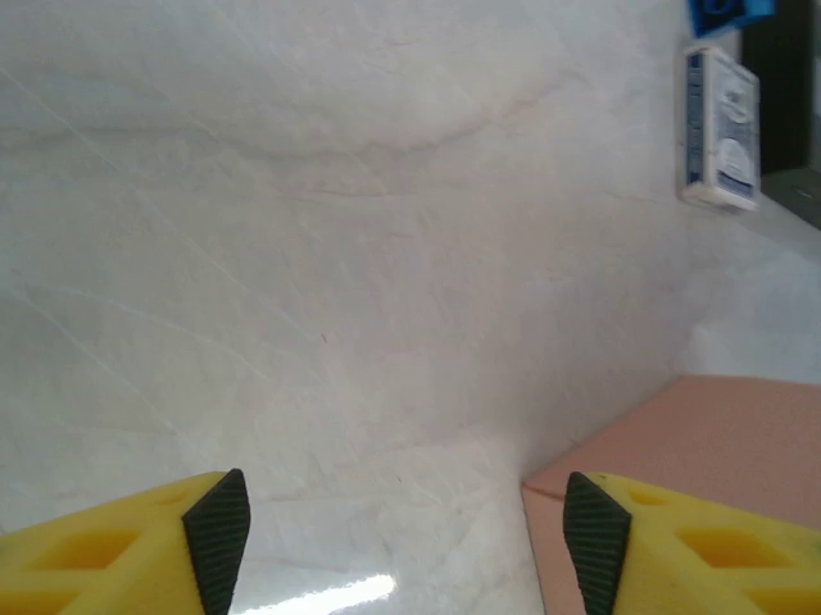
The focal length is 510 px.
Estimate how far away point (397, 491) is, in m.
0.178
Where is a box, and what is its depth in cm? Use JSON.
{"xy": [720, 156], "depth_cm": 29.4}
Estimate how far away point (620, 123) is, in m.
0.268
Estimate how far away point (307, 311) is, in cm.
16.1
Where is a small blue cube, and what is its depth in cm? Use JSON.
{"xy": [706, 24], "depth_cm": 31.4}
